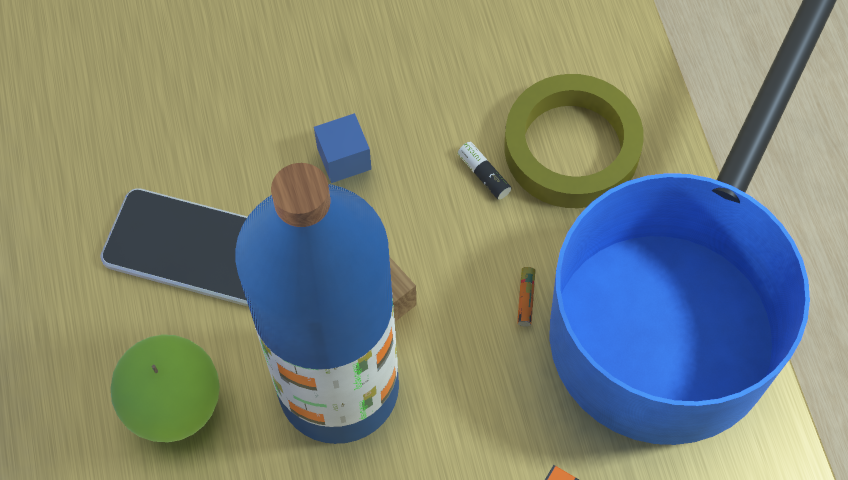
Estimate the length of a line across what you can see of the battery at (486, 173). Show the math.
Physical span ≈ 5.3 cm
Edges: (462, 146), (506, 195)
Apparent span = √((506 − 462)² + (195 − 146)²) = 66 px
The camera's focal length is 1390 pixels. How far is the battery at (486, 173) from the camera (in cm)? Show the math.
Distance = focal length × physical span ÷ apparent span = 1390 × 5.3 ÷ 66 = 111.6 cm
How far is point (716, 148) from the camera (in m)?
1.897
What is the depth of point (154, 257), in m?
1.044
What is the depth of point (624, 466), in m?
0.981
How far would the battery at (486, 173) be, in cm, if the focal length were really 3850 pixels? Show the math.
Distance = focal length × physical span ÷ apparent span = 3850 × 5.3 ÷ 66 = 309.2 cm
